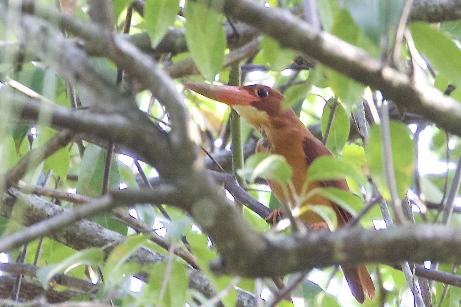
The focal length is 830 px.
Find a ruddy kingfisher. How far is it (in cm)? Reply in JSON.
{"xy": [294, 154], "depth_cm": 64.3}
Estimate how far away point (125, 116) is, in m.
0.350
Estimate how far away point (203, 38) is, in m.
0.407
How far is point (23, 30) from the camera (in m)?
0.367
